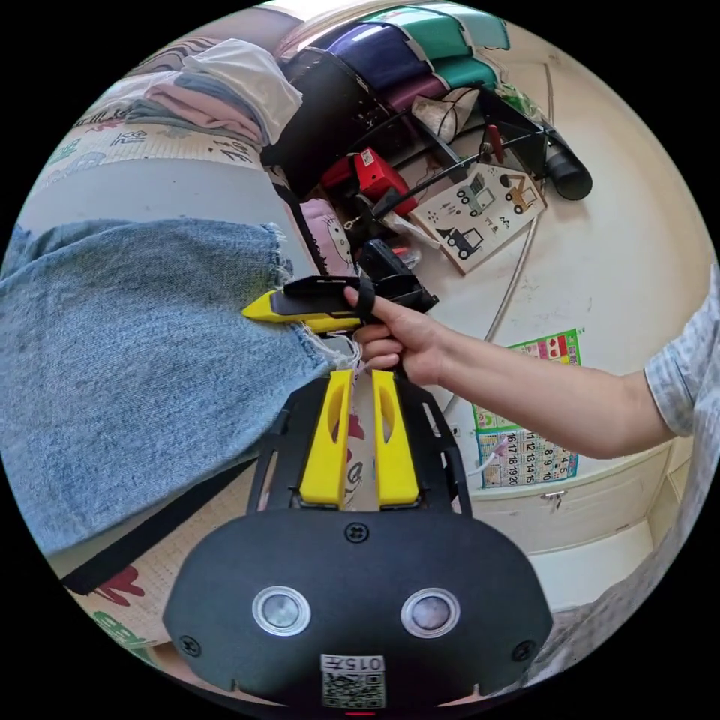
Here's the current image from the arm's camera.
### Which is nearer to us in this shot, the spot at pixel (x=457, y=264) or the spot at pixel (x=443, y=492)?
The spot at pixel (x=443, y=492)

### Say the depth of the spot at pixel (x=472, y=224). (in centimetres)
84.8 cm

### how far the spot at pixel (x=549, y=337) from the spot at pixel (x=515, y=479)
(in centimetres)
91.5 cm

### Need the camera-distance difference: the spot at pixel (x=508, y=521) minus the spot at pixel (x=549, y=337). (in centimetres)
20.8 cm

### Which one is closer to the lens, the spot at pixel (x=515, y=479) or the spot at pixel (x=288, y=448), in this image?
The spot at pixel (x=288, y=448)

